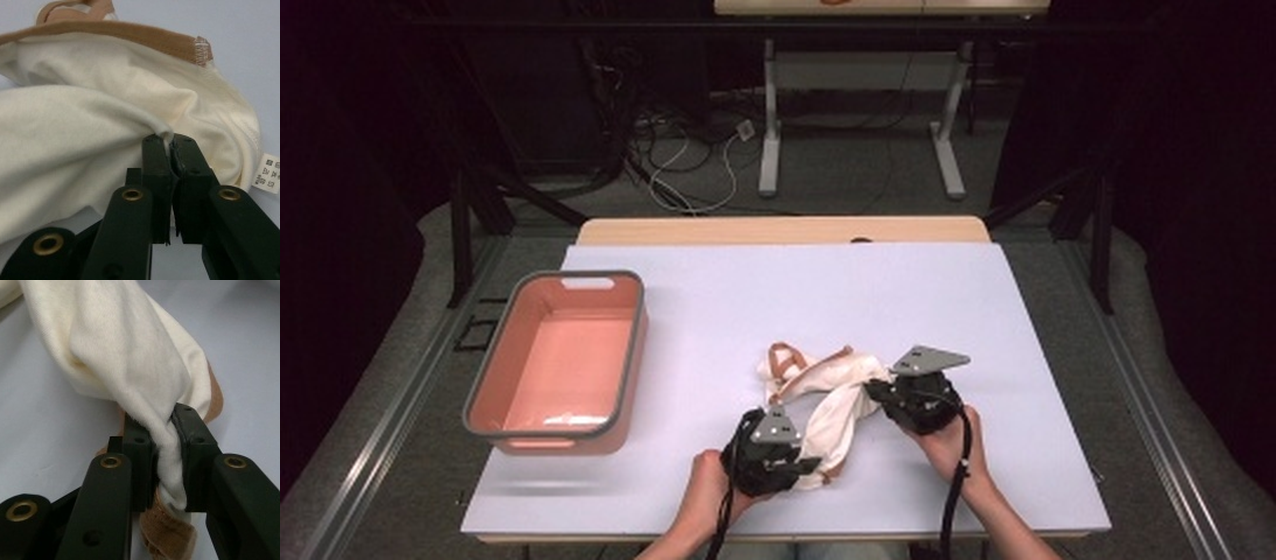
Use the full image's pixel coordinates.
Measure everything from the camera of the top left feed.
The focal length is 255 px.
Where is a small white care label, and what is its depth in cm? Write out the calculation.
Pixel: (271, 173)
Endpoints: (265, 190), (277, 158)
Size in the image = √((277 - 265)² + (190 - 158)²) = 34 px
Actual size ≈ 1.8 cm
Depth = focal length · actual size / size in the image = 255 · 1.8 / 34 = 13.5 cm
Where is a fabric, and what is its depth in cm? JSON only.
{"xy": [163, 126], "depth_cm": 10.8}
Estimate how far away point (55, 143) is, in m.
0.097
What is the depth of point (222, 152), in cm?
11.8
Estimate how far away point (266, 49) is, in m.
0.214
